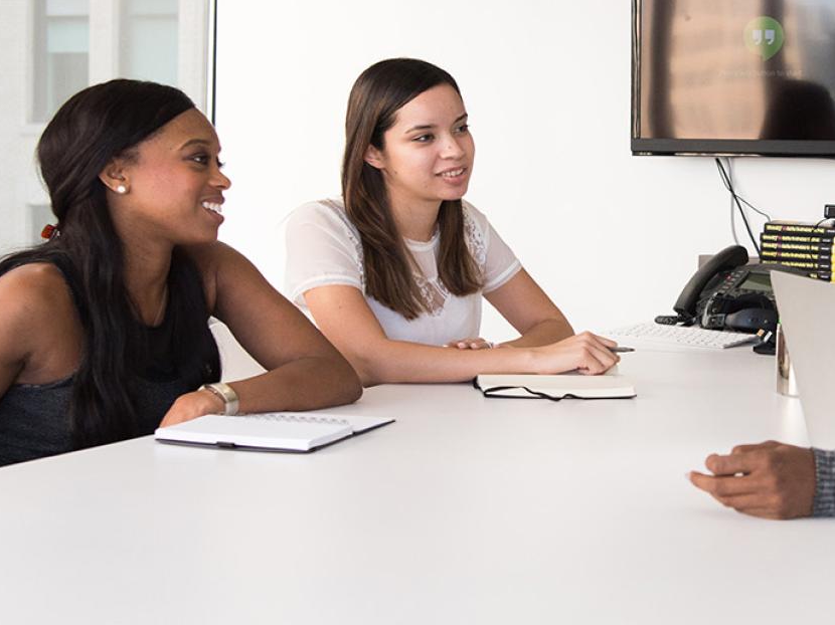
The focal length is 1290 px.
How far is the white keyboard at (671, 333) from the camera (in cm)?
274.4
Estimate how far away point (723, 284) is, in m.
2.99
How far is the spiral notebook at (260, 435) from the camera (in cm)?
154.2
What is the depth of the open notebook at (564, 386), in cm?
197.7
